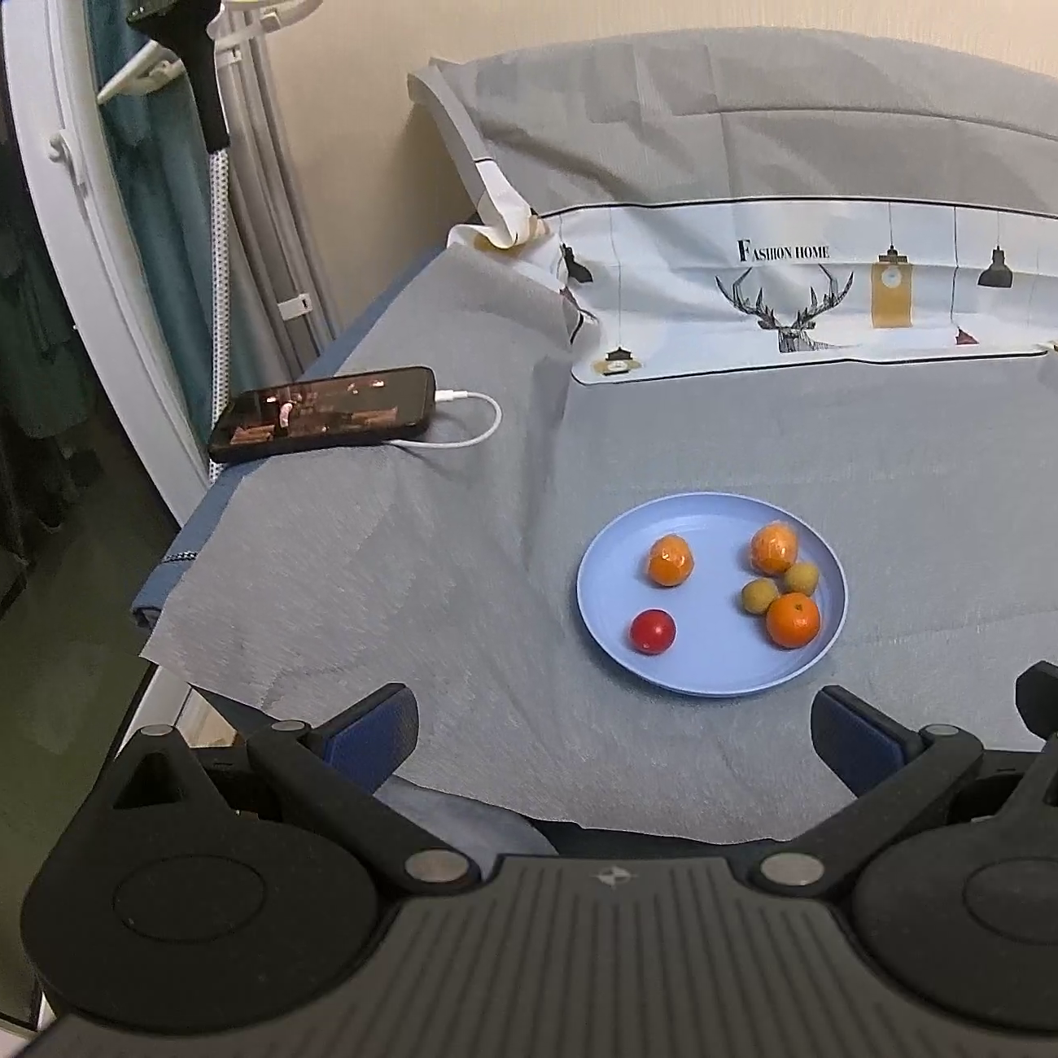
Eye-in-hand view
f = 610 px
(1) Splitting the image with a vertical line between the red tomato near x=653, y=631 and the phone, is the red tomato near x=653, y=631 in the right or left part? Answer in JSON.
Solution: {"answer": "right"}
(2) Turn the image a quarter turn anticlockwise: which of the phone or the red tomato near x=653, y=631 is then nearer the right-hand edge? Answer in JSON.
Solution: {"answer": "the red tomato"}
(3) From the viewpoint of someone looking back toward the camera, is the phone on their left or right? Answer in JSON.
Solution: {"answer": "right"}
